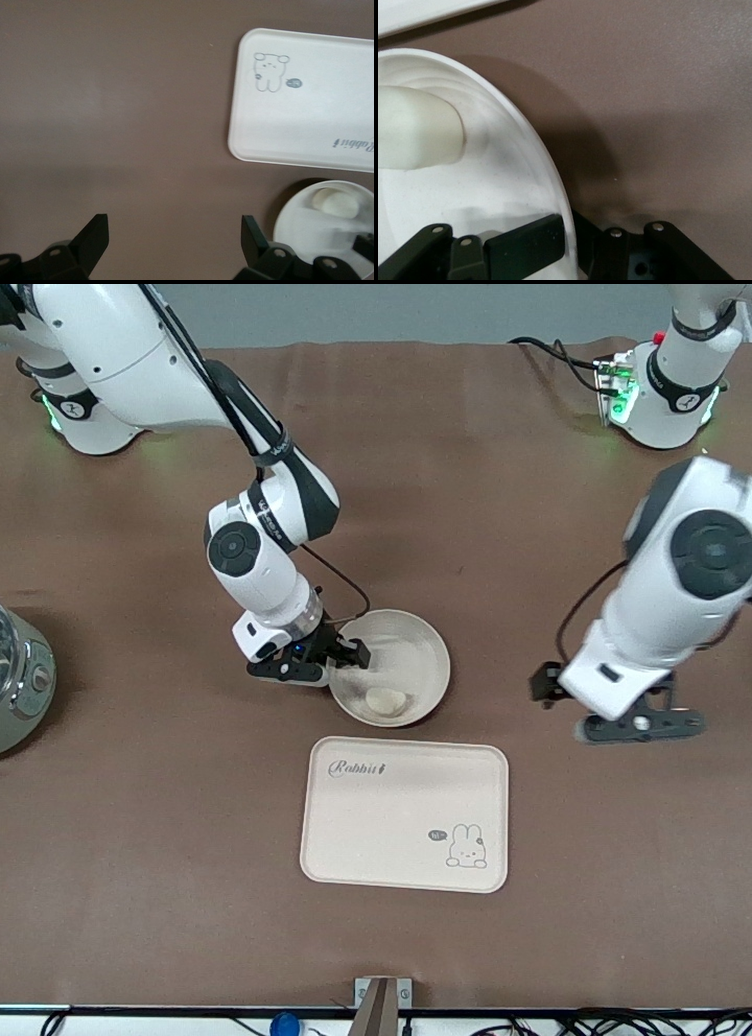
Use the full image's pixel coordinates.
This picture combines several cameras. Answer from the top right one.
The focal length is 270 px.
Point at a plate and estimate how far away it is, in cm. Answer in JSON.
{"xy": [518, 176], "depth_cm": 15.0}
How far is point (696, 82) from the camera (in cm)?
12.1
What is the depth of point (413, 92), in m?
0.133
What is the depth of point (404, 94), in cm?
12.9
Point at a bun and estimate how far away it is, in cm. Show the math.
Position in the image: (406, 127)
Edges: (411, 88), (411, 169)
Size in the image = 169 - 88 = 81 px
Physical size: about 4.0 cm
Depth = focal length * physical size / size in the image = 270 * 4.0 / 81 = 13.3 cm
